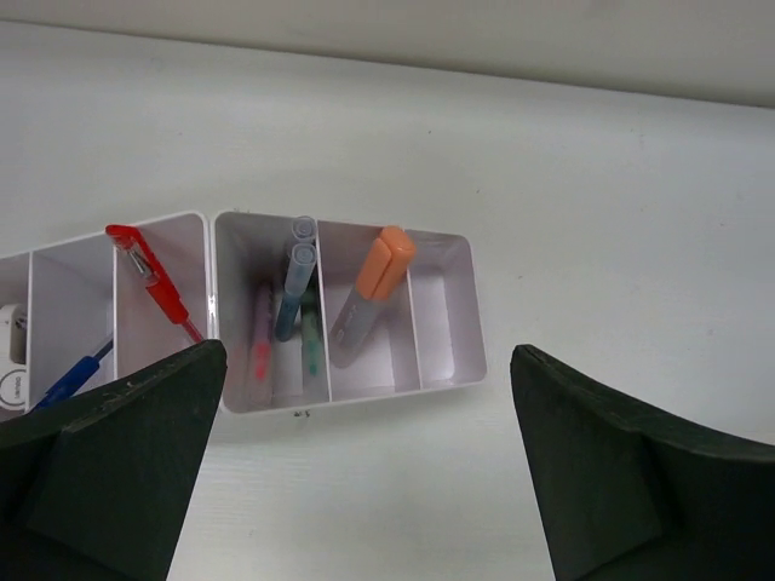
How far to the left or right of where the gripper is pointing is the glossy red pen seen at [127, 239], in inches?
left: 4.6 in

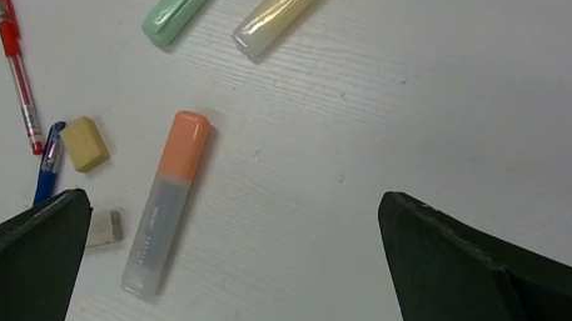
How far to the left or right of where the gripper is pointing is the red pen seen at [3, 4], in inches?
left: 7.1 in

